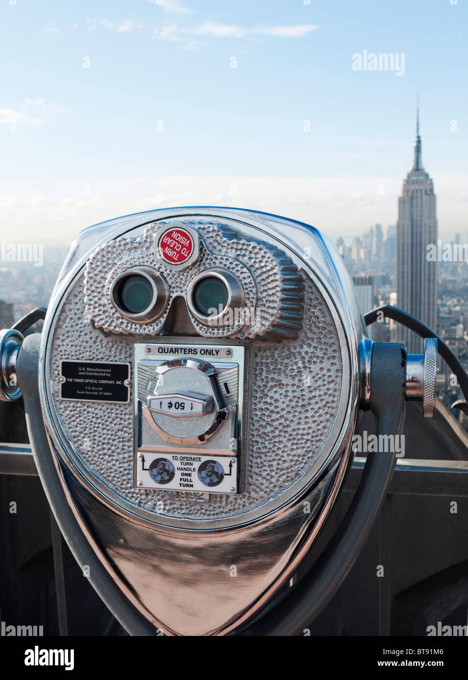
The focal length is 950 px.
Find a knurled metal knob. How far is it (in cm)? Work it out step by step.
Location: (430, 377)
Edges: (429, 418), (431, 338)
Apparent span = √((431 - 429)² + (418 - 338)²) = 80 px
Actual span ≈ 7.3 cm
Distance = focal length · actual span / apparent span = 950 · 7.3 / 80 = 86.7 cm
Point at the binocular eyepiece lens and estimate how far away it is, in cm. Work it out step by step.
Location: (140, 294)
Edges: (110, 289), (168, 300)
Apparent span = √((168 - 110)² + (300 - 289)²) = 59 px
Actual span ≈ 5.3 cm
Distance = focal length · actual span / apparent span = 950 · 5.3 / 59 = 85.3 cm
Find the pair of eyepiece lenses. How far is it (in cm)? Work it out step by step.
Location: (155, 295)
Edges: (110, 294), (244, 296)
Apparent span = √((244 - 110)² + (296 - 294)²) = 134 px
Actual span ≈ 11.9 cm
Distance = focal length · actual span / apparent span = 950 · 11.9 / 134 = 84.4 cm
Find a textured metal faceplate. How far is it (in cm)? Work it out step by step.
Location: (270, 414)
Edges: (56, 412), (345, 402)
Apparent span = √((345 - 56)² + (412 - 402)²) = 289 px
Actual span ≈ 25.9 cm
Distance = focal length · actual span / apparent span = 950 · 25.9 / 289 = 85.1 cm
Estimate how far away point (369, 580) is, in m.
1.213
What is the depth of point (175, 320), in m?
0.868
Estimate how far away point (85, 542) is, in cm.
92.0
